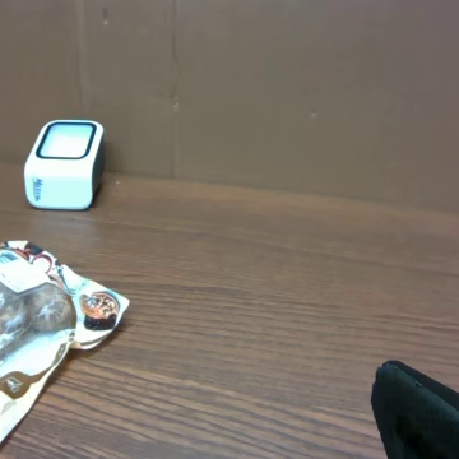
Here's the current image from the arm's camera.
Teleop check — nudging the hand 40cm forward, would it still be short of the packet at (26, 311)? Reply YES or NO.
NO
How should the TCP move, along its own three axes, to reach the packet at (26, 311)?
left by 121mm, down by 125mm, forward by 198mm
